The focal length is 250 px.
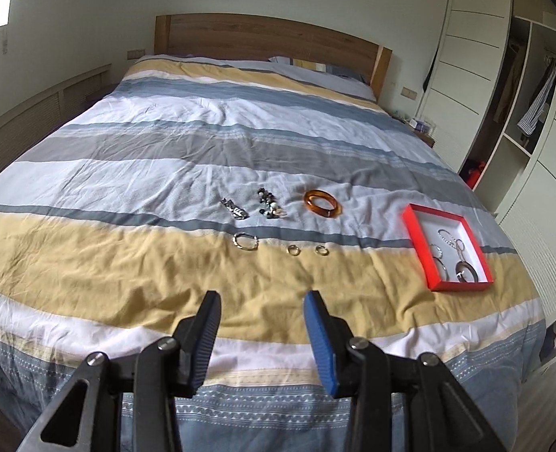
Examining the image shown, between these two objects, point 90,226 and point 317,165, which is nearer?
point 90,226

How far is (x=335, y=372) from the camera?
68mm

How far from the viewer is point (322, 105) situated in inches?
44.44

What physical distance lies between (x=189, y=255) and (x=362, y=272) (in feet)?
0.883

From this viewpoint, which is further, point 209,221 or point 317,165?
point 317,165

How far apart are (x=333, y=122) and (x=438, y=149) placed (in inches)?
54.46

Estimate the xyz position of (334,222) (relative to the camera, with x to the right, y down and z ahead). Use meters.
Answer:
(0.109, -0.008, 0.466)

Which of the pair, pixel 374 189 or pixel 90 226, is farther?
pixel 374 189

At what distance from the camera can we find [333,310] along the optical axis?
317mm

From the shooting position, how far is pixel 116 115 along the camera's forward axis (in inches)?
27.06

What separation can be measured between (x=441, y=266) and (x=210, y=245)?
464mm

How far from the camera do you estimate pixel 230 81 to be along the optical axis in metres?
1.197

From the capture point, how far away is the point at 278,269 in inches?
13.84

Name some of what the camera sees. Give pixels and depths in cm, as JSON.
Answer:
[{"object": "bed", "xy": [266, 155], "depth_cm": 59.8}]

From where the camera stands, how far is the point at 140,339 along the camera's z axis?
228 mm

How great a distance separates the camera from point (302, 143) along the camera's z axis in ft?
2.299

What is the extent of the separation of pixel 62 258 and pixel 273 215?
1.205 feet

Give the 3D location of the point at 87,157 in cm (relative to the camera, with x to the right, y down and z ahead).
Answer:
(-46.5, -17.3, 45.7)
